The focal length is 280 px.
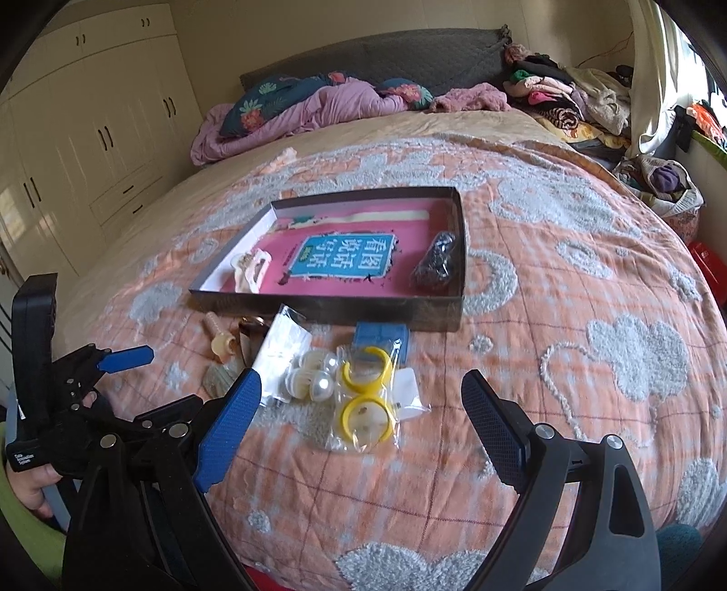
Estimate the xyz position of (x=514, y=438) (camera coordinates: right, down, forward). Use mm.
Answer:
(46, 42, 67)

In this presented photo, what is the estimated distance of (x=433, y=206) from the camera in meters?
0.38

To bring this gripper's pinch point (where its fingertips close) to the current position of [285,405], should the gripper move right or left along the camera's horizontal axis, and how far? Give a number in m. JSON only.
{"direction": "left", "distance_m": 0.064}

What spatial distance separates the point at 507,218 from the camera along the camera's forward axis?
333 mm

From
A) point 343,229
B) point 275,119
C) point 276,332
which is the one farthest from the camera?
point 275,119

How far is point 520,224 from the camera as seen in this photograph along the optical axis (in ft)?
1.03

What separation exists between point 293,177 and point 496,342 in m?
0.60

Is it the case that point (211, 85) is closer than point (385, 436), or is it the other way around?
point (385, 436)

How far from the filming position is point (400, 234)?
1.141ft

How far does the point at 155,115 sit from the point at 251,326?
278.9 cm

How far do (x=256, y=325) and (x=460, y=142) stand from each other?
27.56 inches

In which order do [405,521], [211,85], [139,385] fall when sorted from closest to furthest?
[405,521], [139,385], [211,85]

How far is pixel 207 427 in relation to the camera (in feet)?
0.24

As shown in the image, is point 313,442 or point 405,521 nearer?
point 405,521

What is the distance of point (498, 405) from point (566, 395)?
13.3 centimetres

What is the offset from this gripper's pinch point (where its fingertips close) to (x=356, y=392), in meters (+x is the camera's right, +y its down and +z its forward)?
(-0.004, 0.030, 0.060)

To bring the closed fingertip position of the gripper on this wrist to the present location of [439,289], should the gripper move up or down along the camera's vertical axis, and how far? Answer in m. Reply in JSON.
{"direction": "up", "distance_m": 0.044}

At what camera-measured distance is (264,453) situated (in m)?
0.18

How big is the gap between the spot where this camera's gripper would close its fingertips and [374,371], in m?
0.07

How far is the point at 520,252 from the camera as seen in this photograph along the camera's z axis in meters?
0.27

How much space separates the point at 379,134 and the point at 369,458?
982mm

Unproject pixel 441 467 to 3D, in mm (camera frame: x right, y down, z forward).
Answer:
(53, 111, 154)

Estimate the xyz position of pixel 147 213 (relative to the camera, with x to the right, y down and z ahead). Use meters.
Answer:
(-1.014, -0.401, 0.992)

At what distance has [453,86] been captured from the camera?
4.690 feet

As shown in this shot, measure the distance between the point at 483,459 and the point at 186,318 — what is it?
36.1 centimetres

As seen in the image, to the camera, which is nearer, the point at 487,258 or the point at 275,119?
the point at 487,258

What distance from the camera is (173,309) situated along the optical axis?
1.094ft
